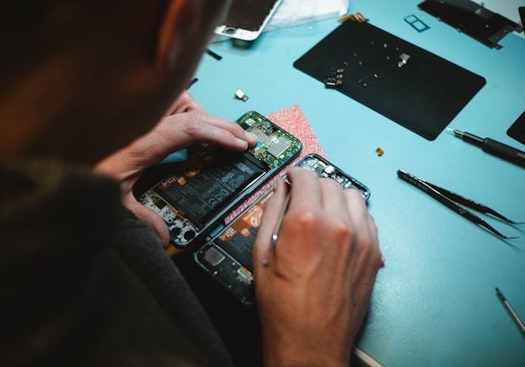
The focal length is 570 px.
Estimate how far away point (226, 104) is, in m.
0.624
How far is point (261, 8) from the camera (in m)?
0.692
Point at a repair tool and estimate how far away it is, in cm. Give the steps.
Position in the image: (277, 228)
Endpoints: (265, 266), (288, 182)
Apparent size = sqrt((288 - 265)**2 + (266 - 182)**2) = 87 px
Physical size ~ 6.9 cm
Depth = focal length * physical size / apparent size = 570 * 6.9 / 87 = 45.2 cm
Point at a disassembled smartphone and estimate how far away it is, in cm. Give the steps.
Position in the image: (244, 234)
Endpoints: (211, 275), (333, 164)
Apparent size = sqrt((333 - 211)**2 + (275 - 164)**2) = 165 px
Physical size ~ 14.5 cm
Depth = focal length * physical size / apparent size = 570 * 14.5 / 165 = 50.1 cm
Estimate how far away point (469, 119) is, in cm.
61.9
